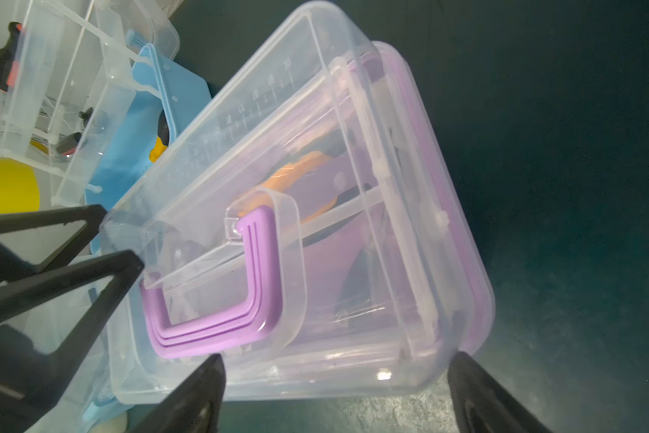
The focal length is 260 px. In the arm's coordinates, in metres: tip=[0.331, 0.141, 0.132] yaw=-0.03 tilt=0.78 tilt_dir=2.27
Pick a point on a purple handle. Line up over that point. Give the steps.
Purple handle: at (217, 329)
Going straight down, the gripper lands at: (417, 310)
Error right in the picture ≈ -0.074 m
Error up in the picture ≈ 0.002 m
Picture right, in the arm's axes = (cos(yaw), sin(yaw)) = (cos(-0.03), sin(-0.03)) = (1.000, -0.030)
Picture up, in the arm's axes = (-sin(yaw), cos(yaw)) = (0.030, 1.000)
Move = error right × picture right + error up × picture up = -0.074 × (1.000, -0.030) + 0.002 × (0.030, 1.000) = (-0.074, 0.004) m
Goal = tip + move = (0.331, 0.141) + (-0.074, 0.004) = (0.257, 0.145) m
Distance to move = √((-0.074)² + 0.004²) = 0.074 m
Lined up to begin with (within 0.02 m)? 0.074 ≥ 0.02, so no
